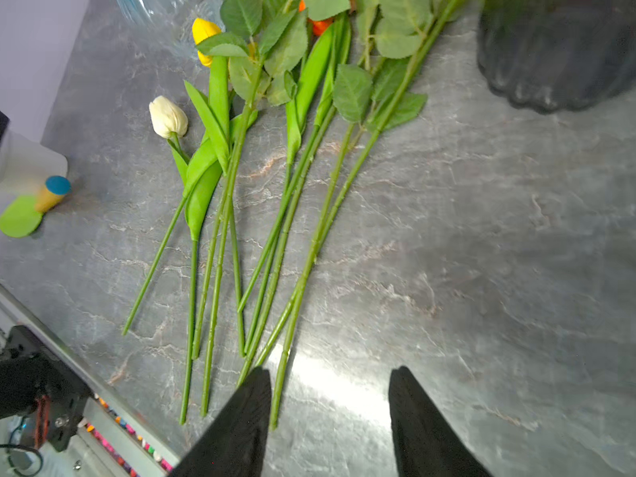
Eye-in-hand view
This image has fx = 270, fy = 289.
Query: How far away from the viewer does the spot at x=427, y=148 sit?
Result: about 20.7 centimetres
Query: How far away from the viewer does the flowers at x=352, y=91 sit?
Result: about 22.4 centimetres
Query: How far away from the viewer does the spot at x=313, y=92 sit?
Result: about 24.9 centimetres
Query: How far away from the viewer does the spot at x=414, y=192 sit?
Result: about 20.6 centimetres
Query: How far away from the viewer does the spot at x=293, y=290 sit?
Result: about 23.8 centimetres
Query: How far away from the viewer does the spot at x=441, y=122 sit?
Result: about 20.5 centimetres
